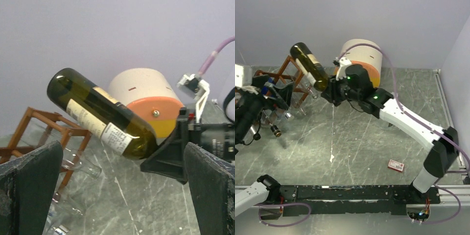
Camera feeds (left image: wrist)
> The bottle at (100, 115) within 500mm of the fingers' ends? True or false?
true
